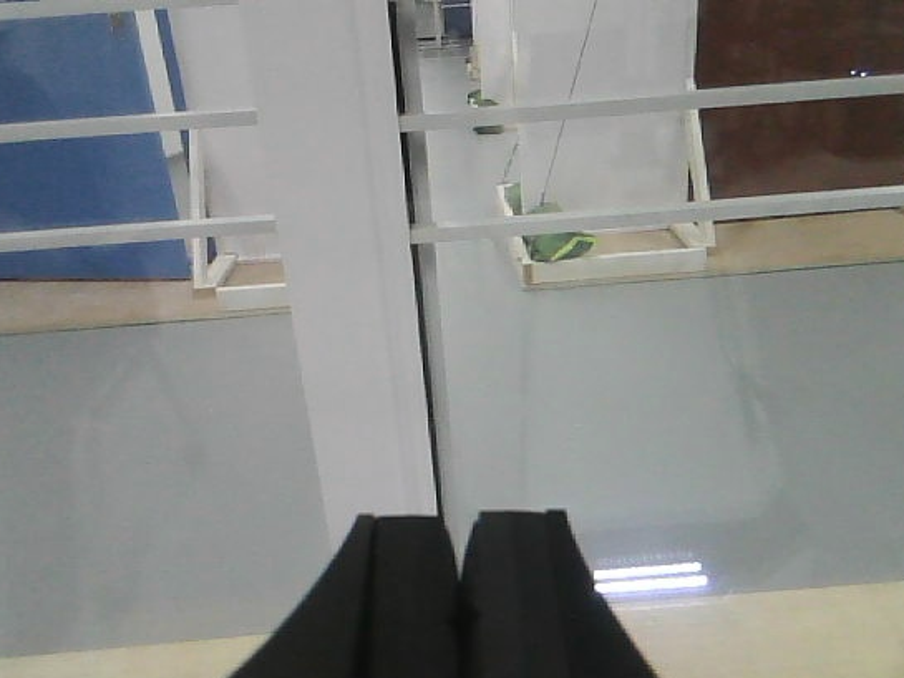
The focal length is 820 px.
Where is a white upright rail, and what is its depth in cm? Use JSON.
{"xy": [354, 249], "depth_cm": 47.8}
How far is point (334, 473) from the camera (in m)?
0.554
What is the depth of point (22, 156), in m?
0.507
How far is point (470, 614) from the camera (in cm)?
9.0
